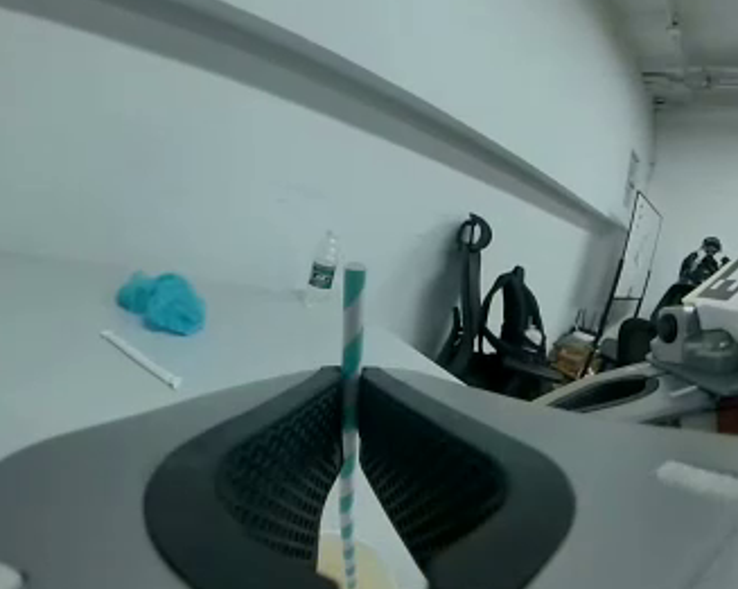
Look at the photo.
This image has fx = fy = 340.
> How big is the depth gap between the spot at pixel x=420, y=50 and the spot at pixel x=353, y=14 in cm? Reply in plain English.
The gap is 18.2 cm.
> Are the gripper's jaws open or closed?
The gripper is closed, with its tips pinched together on a straw.
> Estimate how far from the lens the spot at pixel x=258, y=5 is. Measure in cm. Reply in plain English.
That's 64.0 cm.
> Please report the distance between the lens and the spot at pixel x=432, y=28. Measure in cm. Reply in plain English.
Depth: 96.3 cm.
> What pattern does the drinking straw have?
Spiral stripes
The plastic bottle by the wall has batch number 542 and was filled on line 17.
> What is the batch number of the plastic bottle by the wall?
The bottle's batch number is 542.
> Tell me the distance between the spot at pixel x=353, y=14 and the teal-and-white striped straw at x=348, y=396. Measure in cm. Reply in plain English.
About 109.0 cm, straight-line.
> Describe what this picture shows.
A gripper with black jaws holds a straw near a pale tabletop with a crumpled blue item, a white stick and a plastic bottle, with black chair parts and a whiteboard in the background.
